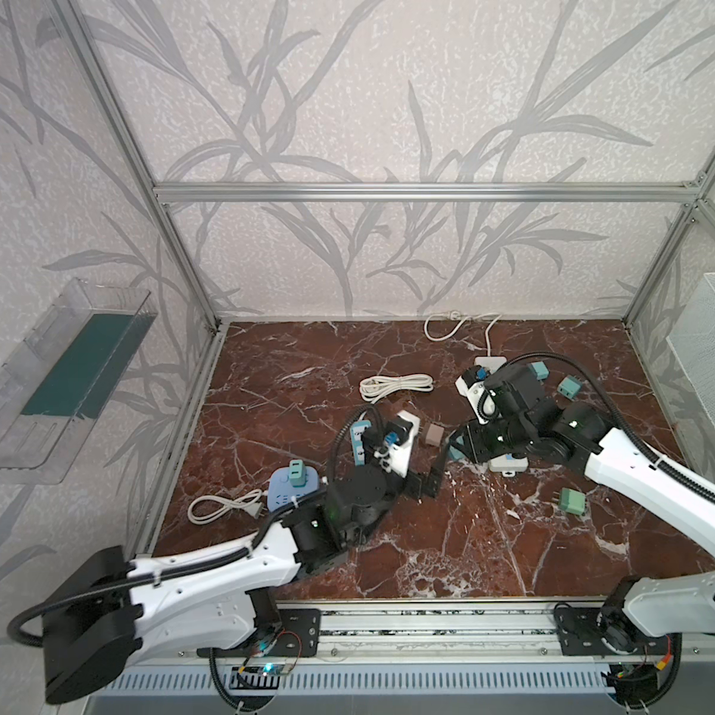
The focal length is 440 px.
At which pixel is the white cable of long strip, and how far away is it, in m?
(497, 316), 1.256 m
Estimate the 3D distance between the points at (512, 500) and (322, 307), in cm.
73.3
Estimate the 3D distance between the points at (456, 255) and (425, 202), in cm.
17.4
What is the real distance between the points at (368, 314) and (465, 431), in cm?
68.7
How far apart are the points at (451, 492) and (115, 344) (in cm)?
67.3
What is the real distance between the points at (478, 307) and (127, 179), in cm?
89.9
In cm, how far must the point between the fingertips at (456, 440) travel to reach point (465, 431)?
10.6
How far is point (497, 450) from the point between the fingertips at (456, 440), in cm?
12.1
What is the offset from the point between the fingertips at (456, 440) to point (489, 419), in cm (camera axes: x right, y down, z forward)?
3.8, -5.1, -10.3
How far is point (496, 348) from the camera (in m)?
1.187
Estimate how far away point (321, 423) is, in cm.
103.5
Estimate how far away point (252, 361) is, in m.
1.156
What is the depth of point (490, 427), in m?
0.675
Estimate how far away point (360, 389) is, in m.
1.073
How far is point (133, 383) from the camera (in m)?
0.940
